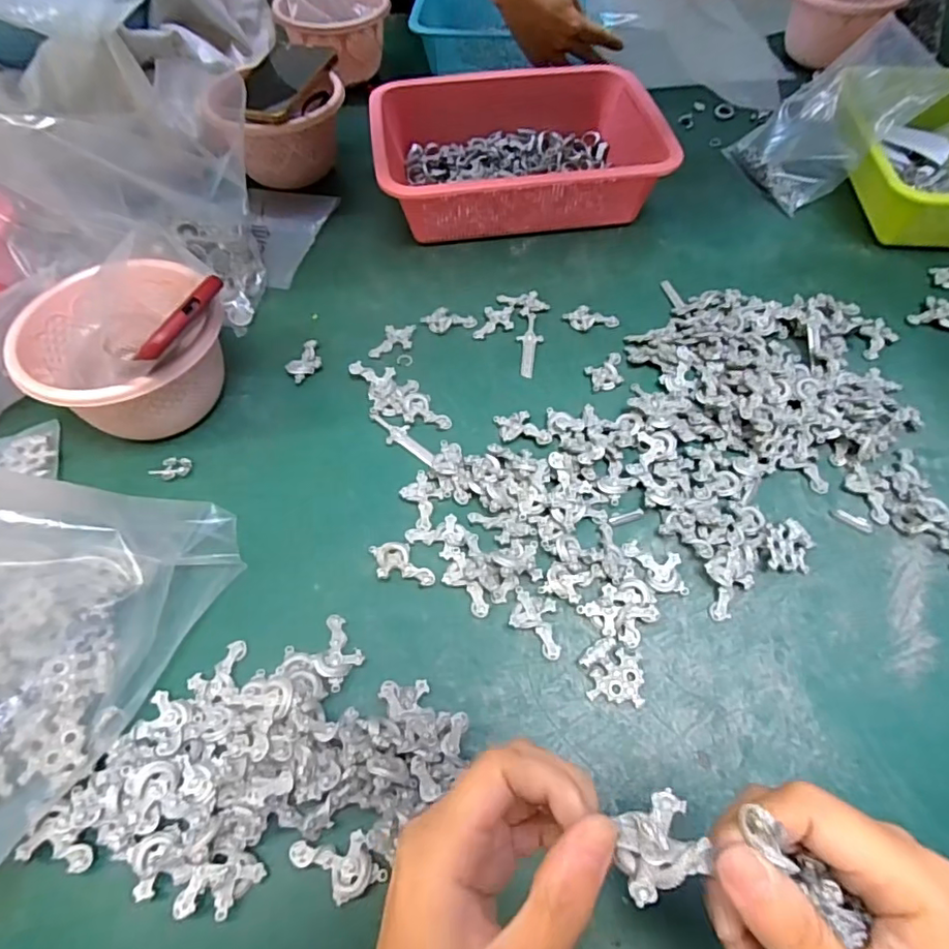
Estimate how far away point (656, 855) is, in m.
0.175
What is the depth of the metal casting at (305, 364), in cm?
52.6
